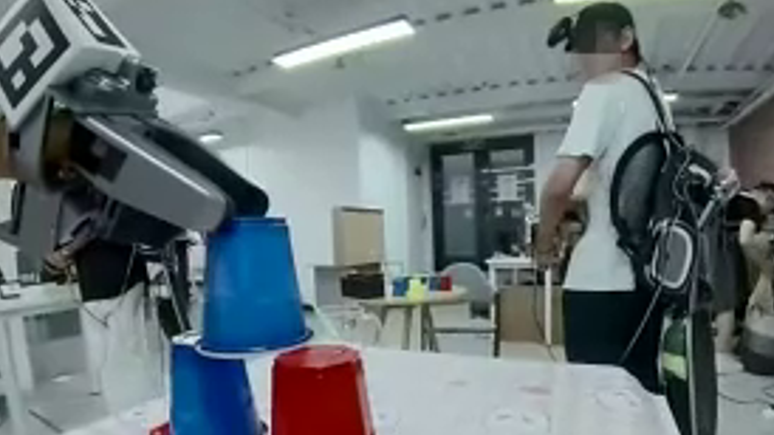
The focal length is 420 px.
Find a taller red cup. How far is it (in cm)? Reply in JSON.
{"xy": [323, 416], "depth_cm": 21.5}
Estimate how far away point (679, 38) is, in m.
3.449
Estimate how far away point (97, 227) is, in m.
0.254
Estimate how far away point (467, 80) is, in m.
4.843
